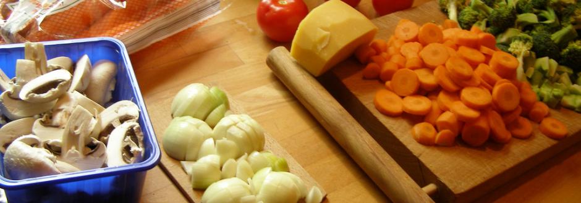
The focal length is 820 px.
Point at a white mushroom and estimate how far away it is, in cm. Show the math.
Location: (46, 87)
Opposite edges: (20, 97), (70, 76)
Size in the image = √((70 − 20)² + (97 − 76)²) = 54 px
Real size ≈ 4.9 cm
Depth = focal length × real size / size in the image = 820 × 4.9 / 54 = 74.4 cm
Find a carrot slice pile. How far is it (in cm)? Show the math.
Location: (453, 86)
Opposite edges: (358, 47), (566, 132)
Size in the image = √((566 − 358)² + (132 − 47)²) = 225 px
Real size ≈ 24.0 cm
Depth = focal length × real size / size in the image = 820 × 24.0 / 225 = 87.5 cm
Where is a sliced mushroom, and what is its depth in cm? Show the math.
Location: (28, 161)
Opposite edges: (4, 158), (58, 169)
Size in the image = √((58 − 4)² + (169 − 158)²) = 55 px
Real size ≈ 4.5 cm
Depth = focal length × real size / size in the image = 820 × 4.5 / 55 = 67.1 cm
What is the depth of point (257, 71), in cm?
96.9
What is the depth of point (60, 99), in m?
0.74
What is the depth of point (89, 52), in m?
0.80
